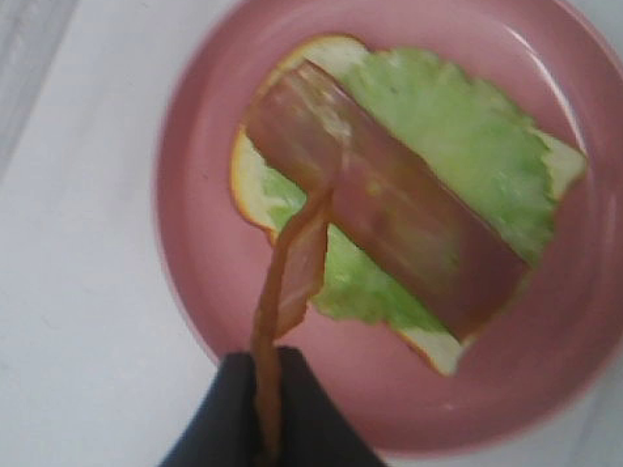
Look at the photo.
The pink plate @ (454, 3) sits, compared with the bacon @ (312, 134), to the right in the photo.
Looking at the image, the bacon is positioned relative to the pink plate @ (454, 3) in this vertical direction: down.
